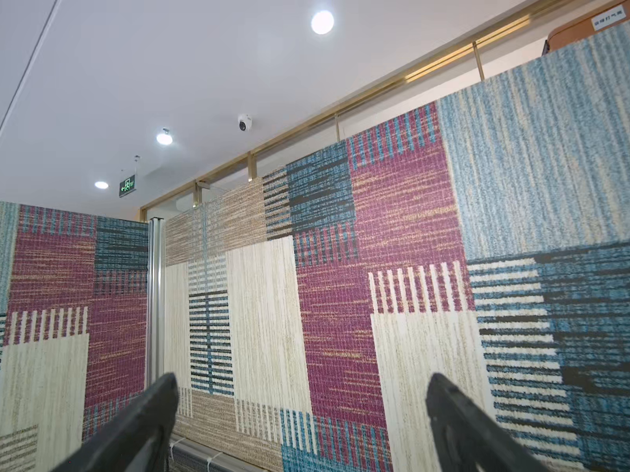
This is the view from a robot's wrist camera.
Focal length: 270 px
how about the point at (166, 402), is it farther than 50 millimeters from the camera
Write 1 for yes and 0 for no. 1
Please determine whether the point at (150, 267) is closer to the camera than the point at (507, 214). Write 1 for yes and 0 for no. 0
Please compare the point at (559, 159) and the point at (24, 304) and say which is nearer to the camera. point at (559, 159)
